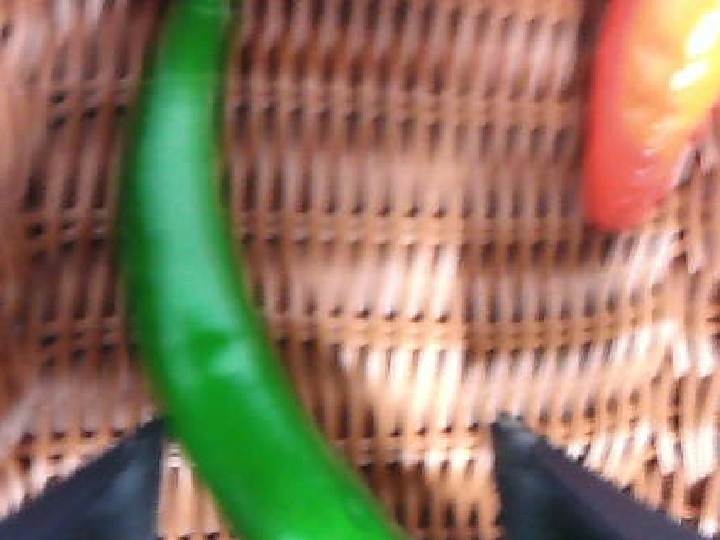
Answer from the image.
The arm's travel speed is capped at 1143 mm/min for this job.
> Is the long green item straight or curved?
It is curved.
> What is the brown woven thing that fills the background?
A wicker basket
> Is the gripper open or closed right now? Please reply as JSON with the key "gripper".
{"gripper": "open"}
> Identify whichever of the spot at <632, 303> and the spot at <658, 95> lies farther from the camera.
spot at <632, 303>
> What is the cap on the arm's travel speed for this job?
The arm's travel speed is capped at 1143 mm/min.
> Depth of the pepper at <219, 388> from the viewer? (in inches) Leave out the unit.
5.0
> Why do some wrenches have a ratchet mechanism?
A ratchet lets you keep turning a fastener without lifting the wrench off and repositioning it after each stroke.
